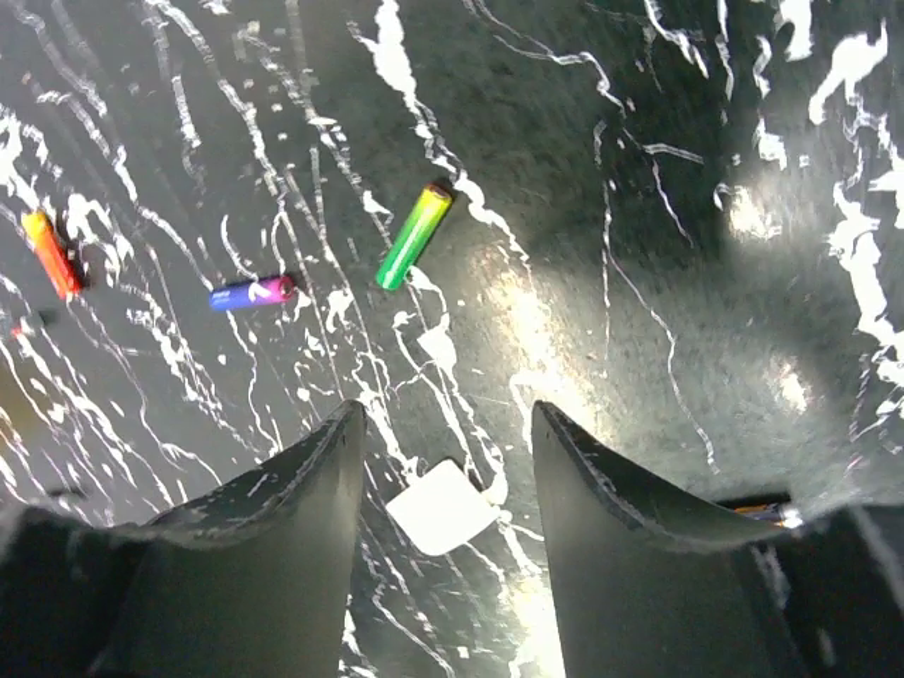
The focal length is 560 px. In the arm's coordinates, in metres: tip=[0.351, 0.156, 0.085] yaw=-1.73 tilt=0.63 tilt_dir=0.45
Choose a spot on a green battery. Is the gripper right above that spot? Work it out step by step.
Green battery: at (434, 201)
Where the gripper would land: (526, 332)
Offset right in the image ≈ -0.032 m
Offset up in the image ≈ 0.050 m
Image right, in the arm's axes = (cos(yaw), sin(yaw)) = (cos(-1.73), sin(-1.73)) = (-0.159, -0.987)
Image up, in the arm's axes = (-sin(yaw), cos(yaw)) = (0.987, -0.159)
Move = offset right * image right + offset up * image up = -0.032 * (-0.159, -0.987) + 0.050 * (0.987, -0.159) = (0.054, 0.024) m
Goal = tip + move = (0.351, 0.156) + (0.054, 0.024) = (0.405, 0.180) m
Distance to move = sqrt(0.054^2 + 0.024^2) = 0.059 m
Lined up (within 0.02 m)? 0.059 >= 0.02, so no
